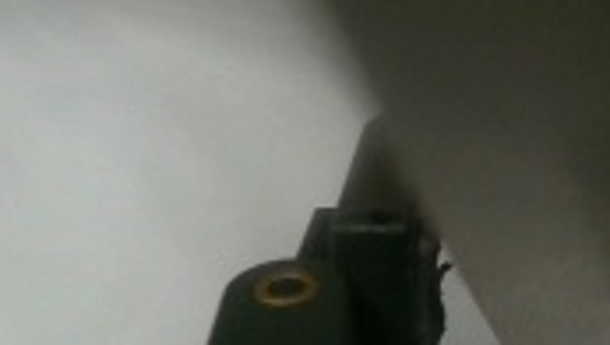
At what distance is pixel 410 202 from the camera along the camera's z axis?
0.079 m

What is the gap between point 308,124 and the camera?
18.1 cm

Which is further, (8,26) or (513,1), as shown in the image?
(8,26)

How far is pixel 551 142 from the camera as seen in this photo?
0.188 ft

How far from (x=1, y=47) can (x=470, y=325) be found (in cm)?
12.6

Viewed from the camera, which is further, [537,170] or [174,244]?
[174,244]

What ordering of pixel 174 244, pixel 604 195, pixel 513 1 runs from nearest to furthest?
pixel 513 1, pixel 604 195, pixel 174 244

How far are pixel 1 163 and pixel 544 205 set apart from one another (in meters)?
0.140

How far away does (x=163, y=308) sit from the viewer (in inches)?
6.33

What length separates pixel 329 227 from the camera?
0.267 feet

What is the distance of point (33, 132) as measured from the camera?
0.596 feet

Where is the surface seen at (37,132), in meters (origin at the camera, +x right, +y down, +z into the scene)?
(-0.057, -0.009, 0.182)

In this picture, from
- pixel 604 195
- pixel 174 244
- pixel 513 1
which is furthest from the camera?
pixel 174 244

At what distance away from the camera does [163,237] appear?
0.168 m

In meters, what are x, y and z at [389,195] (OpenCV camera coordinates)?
(0.009, 0.002, 0.081)

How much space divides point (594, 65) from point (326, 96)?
0.137m

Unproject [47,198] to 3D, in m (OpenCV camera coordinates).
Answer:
(-0.052, 0.005, 0.173)

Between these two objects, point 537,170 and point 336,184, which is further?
point 336,184

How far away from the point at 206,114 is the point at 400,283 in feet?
0.376

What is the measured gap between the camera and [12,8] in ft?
0.653

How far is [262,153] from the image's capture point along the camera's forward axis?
0.178 metres

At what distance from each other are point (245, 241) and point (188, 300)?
0.054 ft

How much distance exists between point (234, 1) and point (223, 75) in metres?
0.023
